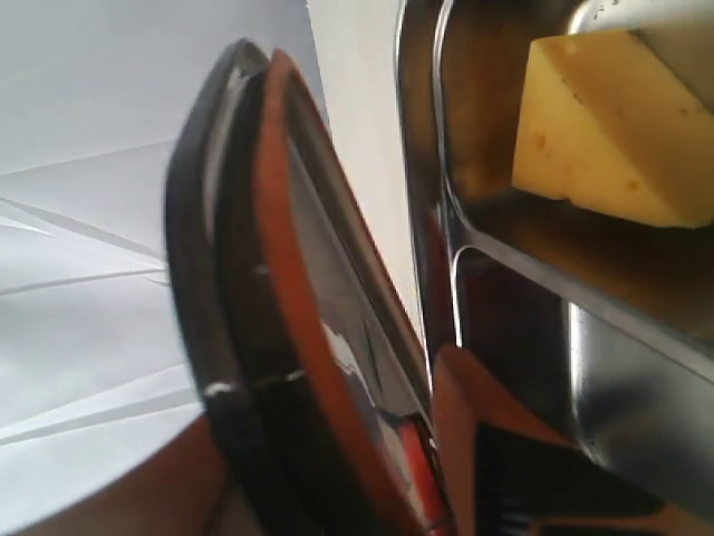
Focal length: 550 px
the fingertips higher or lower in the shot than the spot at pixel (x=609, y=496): Higher.
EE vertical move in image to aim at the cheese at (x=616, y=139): Up.
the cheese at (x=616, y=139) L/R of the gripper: Right.
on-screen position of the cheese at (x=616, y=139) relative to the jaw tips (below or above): Above.
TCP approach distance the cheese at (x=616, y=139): 40 millimeters.
